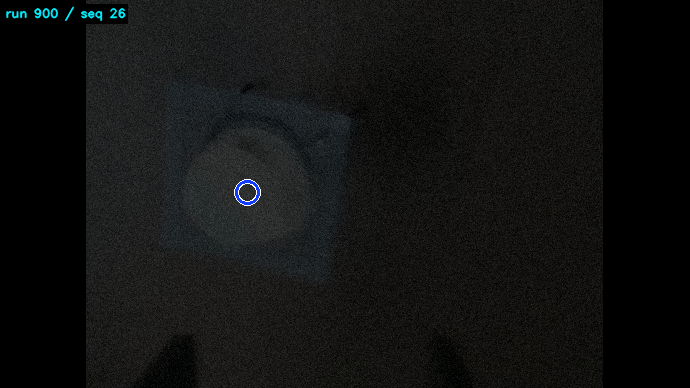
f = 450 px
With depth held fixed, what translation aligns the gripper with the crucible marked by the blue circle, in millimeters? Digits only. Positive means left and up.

55, 34

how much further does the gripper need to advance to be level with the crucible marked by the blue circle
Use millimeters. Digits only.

156

